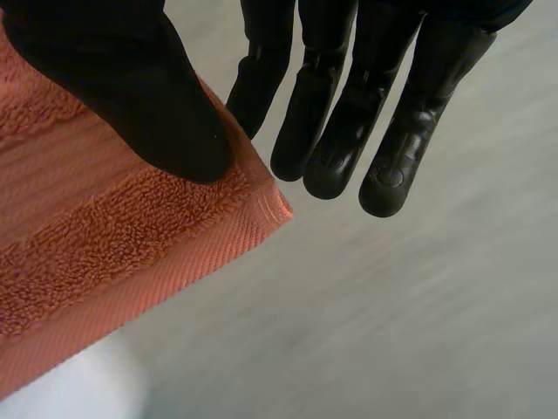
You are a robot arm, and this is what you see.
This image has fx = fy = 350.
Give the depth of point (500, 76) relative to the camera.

approximately 54cm

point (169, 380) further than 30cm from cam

yes

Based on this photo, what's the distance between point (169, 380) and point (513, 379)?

approximately 63cm

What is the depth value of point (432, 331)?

approximately 60cm

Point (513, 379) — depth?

approximately 63cm

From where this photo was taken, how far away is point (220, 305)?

approximately 57cm

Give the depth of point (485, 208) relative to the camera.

approximately 57cm

